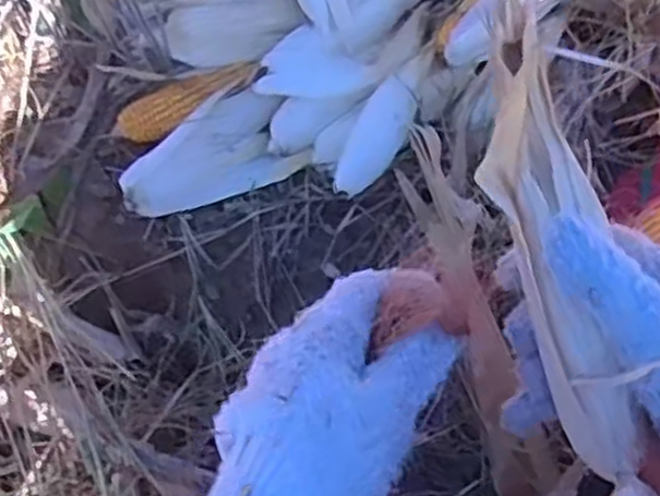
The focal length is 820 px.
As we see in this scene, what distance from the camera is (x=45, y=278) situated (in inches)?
31.55

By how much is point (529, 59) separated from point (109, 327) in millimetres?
535

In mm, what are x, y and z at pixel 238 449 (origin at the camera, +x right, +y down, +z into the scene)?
(-37, 82, 334)

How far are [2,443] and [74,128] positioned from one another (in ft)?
0.995

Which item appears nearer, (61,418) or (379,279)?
(379,279)

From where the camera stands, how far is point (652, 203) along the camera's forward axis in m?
0.723

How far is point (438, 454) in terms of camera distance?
0.724 metres

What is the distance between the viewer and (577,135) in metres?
0.794

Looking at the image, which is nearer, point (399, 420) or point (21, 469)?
point (399, 420)

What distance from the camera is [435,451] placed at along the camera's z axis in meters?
0.725

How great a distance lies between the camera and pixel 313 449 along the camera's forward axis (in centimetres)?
31.7

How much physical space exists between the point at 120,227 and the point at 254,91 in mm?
191

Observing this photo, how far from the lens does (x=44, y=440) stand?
0.726 metres

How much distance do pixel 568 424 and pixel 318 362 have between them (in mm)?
138

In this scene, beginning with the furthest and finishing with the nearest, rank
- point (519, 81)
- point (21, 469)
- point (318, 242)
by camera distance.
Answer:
point (318, 242), point (21, 469), point (519, 81)

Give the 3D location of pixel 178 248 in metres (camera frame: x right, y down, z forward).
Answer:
(-0.149, 0.000, 0.819)

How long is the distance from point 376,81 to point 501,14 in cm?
44.2

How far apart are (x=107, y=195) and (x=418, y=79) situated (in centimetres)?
32.9

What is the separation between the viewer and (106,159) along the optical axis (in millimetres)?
841

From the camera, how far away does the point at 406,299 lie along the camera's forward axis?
1.186 feet

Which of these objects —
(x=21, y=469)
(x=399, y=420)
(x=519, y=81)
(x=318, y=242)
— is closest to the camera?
(x=399, y=420)

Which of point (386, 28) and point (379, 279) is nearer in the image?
point (379, 279)

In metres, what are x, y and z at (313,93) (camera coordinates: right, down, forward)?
(-0.016, -0.153, 0.821)
